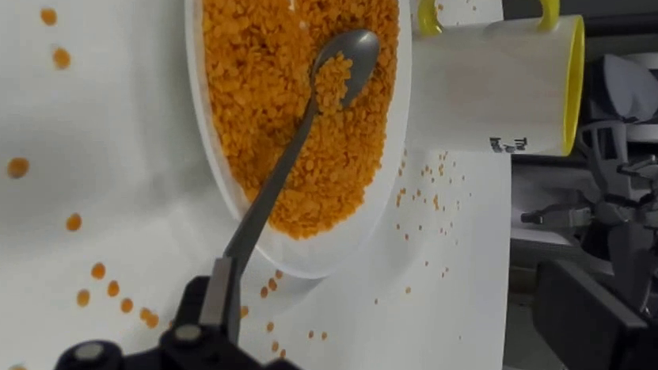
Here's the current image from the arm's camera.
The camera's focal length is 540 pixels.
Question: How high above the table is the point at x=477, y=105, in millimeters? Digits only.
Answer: 48

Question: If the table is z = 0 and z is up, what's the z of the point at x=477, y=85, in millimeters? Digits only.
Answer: 48

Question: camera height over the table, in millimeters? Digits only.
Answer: 121

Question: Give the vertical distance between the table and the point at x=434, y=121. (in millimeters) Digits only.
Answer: 22

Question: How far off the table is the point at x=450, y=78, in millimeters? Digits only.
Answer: 32

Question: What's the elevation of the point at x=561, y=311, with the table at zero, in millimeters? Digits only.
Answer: 111

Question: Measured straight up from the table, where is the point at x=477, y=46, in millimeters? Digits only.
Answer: 45

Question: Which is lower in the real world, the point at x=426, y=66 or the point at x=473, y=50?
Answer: point at x=426, y=66

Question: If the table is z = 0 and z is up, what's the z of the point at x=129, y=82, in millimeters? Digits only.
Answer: 0

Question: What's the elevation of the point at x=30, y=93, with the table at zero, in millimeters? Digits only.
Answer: 0

